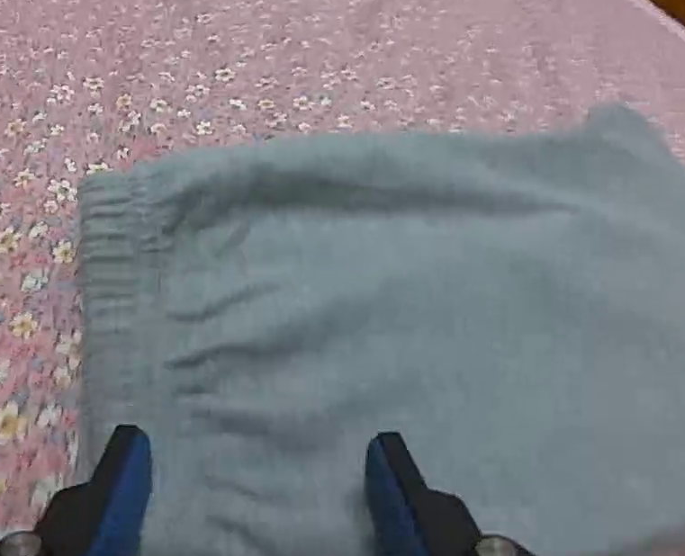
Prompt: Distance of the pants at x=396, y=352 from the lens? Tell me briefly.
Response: The depth of the pants at x=396, y=352 is 0.152 meters.

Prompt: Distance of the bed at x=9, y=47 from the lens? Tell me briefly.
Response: The distance from the camera to the bed at x=9, y=47 is 0.236 meters.

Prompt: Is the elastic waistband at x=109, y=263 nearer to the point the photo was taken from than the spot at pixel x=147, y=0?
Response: Yep.

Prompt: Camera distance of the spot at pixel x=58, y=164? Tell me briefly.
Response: The spot at pixel x=58, y=164 has a depth from the camera of 0.182 meters.

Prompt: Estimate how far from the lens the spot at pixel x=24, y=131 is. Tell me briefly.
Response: The depth of the spot at pixel x=24, y=131 is 0.191 meters.

